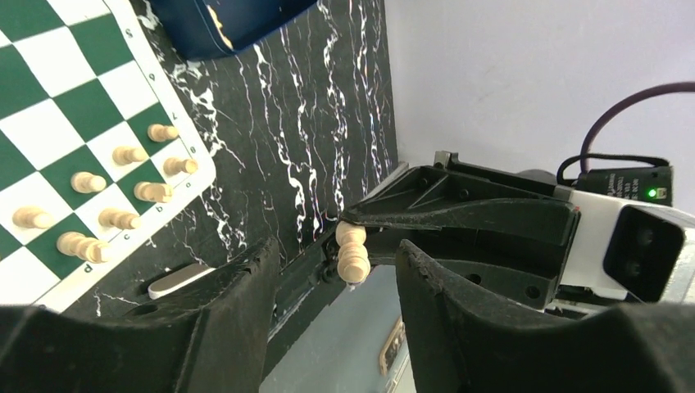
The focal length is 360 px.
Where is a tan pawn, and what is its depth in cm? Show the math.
Pixel: (160, 133)
Edges: (147, 133), (178, 133)
Size in the image = 178 − 147 = 31 px
Real size ≈ 2.8 cm
Depth = focal length × real size ÷ size in the image = 360 × 2.8 ÷ 31 = 32.5 cm
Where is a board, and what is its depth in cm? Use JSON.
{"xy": [88, 92], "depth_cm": 26.7}
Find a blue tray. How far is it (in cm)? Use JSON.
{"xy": [249, 18], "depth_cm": 39.8}
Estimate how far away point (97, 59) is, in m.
0.270
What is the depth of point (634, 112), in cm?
60.7
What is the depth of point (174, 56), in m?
0.327
